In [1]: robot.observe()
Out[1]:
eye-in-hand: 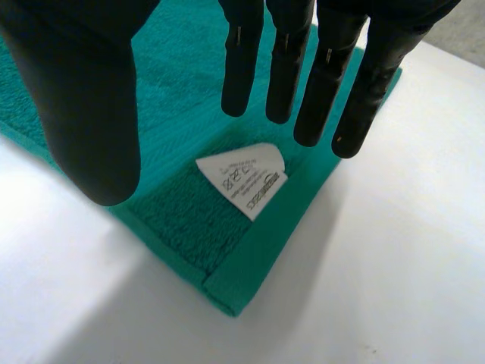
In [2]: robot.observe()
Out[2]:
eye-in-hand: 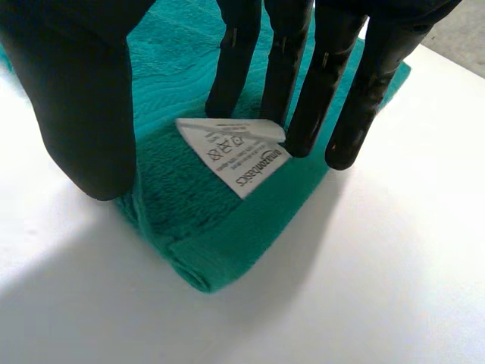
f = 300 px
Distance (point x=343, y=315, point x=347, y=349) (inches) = 0.6
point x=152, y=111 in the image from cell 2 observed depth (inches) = 6.5
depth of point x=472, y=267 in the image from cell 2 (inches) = 7.4
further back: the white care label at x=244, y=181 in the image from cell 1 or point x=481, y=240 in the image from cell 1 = point x=481, y=240 in the image from cell 1
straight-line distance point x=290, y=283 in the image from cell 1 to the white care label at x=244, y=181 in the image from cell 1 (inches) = 2.8
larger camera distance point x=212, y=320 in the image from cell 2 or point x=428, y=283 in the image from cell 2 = point x=428, y=283 in the image from cell 2
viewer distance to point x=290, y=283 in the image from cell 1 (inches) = 6.7
